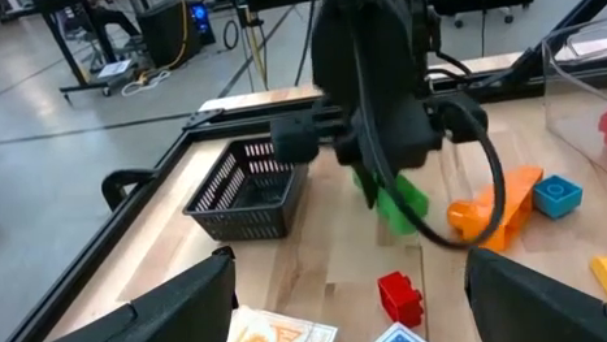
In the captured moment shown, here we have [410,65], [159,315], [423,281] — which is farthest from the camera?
[423,281]

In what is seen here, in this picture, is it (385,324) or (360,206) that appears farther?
(360,206)

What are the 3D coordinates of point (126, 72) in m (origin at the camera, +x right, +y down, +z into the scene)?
(-1.889, -1.051, 4.604)

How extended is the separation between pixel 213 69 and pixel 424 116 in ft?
13.840

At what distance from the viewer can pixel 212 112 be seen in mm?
762

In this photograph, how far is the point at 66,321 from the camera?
417 millimetres

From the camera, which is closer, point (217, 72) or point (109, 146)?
point (109, 146)

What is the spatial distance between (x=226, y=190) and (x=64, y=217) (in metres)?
2.378

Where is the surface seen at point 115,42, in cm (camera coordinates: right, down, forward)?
(-228.9, -155.7, 524.6)

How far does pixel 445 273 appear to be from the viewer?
1.168 ft

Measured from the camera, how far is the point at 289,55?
3.809 meters

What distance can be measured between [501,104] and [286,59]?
10.907 ft

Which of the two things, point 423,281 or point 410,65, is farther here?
point 423,281

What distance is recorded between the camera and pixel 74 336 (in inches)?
2.48

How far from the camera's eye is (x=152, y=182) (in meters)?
0.595

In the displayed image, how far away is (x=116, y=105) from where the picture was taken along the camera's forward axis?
401.6 centimetres

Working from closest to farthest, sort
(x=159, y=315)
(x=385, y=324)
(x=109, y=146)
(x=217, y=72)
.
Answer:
(x=159, y=315) → (x=385, y=324) → (x=109, y=146) → (x=217, y=72)

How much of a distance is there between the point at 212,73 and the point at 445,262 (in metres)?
4.065

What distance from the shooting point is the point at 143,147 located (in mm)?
3070

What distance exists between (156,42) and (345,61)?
15.831 feet

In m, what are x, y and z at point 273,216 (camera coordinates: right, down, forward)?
(-0.030, 0.046, 0.421)

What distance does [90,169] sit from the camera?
2.974m

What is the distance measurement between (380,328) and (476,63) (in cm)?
53.4
